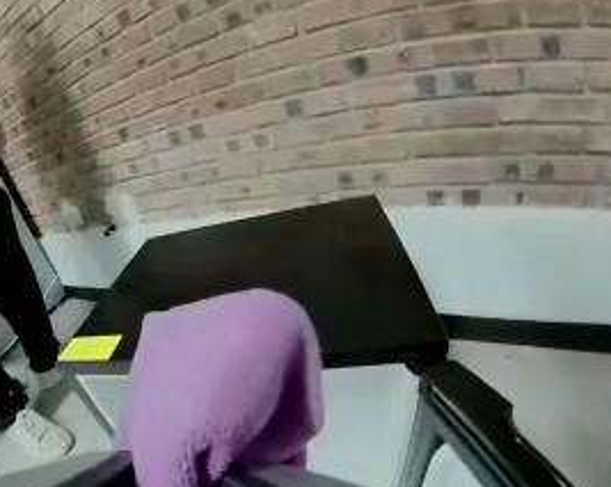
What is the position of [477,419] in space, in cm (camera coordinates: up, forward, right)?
(-11.2, 22.3, 12.2)

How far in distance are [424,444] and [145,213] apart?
1.032m

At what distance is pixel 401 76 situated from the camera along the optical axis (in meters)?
0.700

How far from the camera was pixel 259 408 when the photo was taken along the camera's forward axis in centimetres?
9.2

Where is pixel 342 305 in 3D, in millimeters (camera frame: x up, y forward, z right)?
(-61, 357, 38)

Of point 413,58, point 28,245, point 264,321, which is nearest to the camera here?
point 264,321

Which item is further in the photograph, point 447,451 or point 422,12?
point 422,12

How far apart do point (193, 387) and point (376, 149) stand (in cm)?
76.4

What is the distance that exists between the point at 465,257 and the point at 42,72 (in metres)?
1.317

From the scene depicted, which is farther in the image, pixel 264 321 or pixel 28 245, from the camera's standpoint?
pixel 28 245

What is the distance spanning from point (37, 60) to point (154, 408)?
125.2 centimetres

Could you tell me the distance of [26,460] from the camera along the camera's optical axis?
2.000 feet

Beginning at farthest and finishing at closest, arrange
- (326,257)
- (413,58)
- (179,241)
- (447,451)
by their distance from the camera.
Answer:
1. (413,58)
2. (179,241)
3. (326,257)
4. (447,451)

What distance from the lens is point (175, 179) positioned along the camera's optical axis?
0.955 m

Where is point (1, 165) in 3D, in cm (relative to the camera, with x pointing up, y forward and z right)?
(38.8, 109.8, -126.4)

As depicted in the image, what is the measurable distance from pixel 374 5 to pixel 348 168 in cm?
34.0

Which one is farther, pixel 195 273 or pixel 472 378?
pixel 195 273

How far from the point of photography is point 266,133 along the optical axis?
82.8cm

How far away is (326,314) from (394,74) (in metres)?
0.561

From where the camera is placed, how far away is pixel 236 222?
573 mm

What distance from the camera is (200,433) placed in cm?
8.2

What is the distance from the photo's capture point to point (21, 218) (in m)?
1.213

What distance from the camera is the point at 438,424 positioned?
0.247 m
